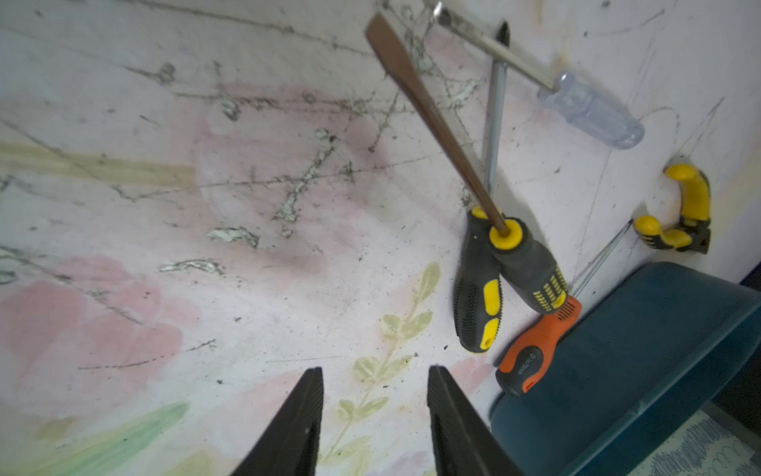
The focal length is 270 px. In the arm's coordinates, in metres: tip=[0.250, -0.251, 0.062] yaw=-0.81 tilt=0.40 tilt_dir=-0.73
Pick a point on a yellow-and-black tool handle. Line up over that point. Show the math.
Yellow-and-black tool handle: at (688, 237)
Where the gripper would land: (339, 299)
Error right in the image: about 0.289 m
Error up in the image: about -0.010 m (measured parallel to the ground, though from here the point appears above the landing spot)
Image right, in the arm's axes = (cos(yaw), sin(yaw)) = (cos(-0.81), sin(-0.81)) = (0.689, -0.724)
Image up, in the arm's axes = (-sin(yaw), cos(yaw)) = (0.724, 0.689)
Move = error right * image right + error up * image up = 0.289 * (0.689, -0.724) + (-0.010) * (0.724, 0.689) = (0.192, -0.216) m
Target = tip + move = (0.250, -0.251) + (0.192, -0.216) = (0.442, -0.467) m
Length of the move = sqrt(0.192^2 + (-0.216)^2) = 0.289 m
Lined up before the move (within 0.02 m)? 0.289 >= 0.02, so no
